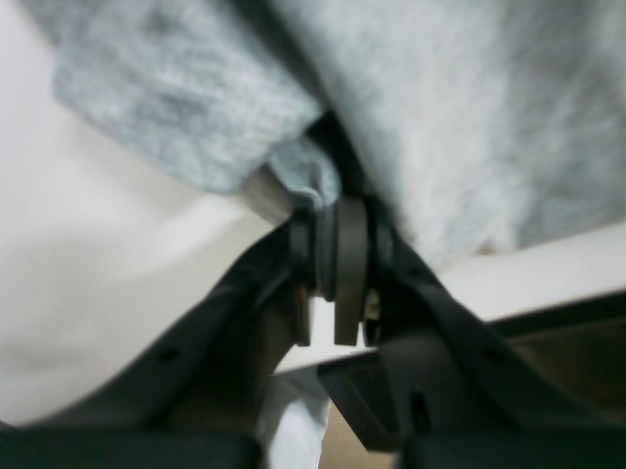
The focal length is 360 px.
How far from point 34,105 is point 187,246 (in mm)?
73

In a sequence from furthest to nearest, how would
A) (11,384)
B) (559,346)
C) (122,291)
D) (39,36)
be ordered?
(559,346)
(11,384)
(122,291)
(39,36)

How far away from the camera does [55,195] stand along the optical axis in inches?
6.02

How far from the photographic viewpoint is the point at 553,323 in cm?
39.9

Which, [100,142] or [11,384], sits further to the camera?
[11,384]

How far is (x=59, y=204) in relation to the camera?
6.11 inches

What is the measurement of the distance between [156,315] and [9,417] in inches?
8.67

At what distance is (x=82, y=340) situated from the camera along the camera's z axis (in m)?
0.205

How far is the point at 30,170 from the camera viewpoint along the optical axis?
0.150 meters

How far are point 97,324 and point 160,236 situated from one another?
83 millimetres

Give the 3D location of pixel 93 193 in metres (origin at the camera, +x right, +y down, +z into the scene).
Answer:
(-0.086, -0.016, 0.146)

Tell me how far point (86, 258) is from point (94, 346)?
6.6 cm

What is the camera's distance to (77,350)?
0.212m

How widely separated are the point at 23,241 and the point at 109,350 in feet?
0.232

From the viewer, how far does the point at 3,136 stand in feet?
0.478

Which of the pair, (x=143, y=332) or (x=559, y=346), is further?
(x=559, y=346)

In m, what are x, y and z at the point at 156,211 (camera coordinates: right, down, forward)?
(-0.060, -0.009, 0.140)

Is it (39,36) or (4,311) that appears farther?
(4,311)

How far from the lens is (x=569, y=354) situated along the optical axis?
40.7 centimetres

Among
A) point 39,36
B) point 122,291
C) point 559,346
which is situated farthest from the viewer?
point 559,346

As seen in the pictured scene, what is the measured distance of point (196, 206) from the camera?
13.4cm

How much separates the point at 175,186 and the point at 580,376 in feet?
1.688

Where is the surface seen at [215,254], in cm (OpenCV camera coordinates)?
(-3.8, 0.8, 14.3)
